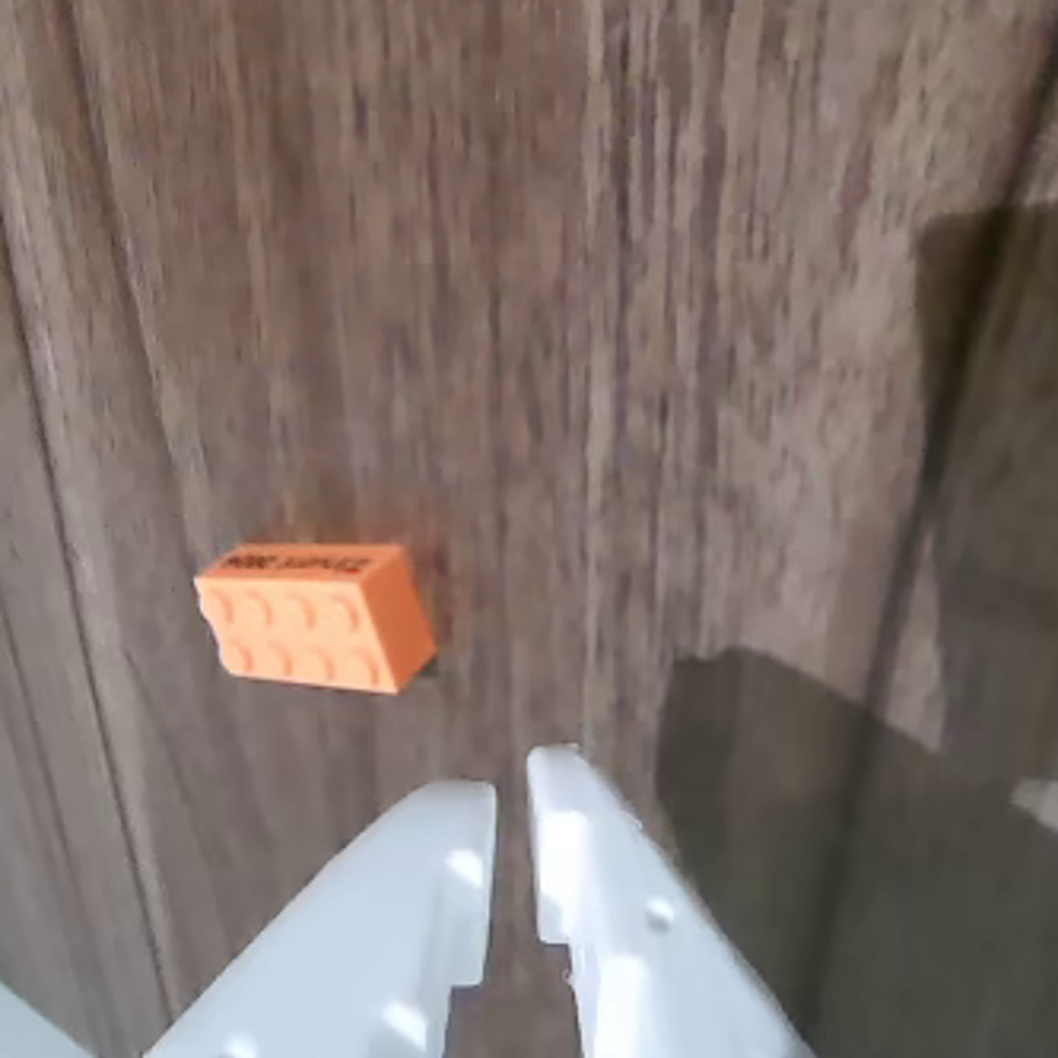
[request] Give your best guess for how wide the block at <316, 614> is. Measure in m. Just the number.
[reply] 0.020
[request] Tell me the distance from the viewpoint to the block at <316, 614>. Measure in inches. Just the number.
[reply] 6.2
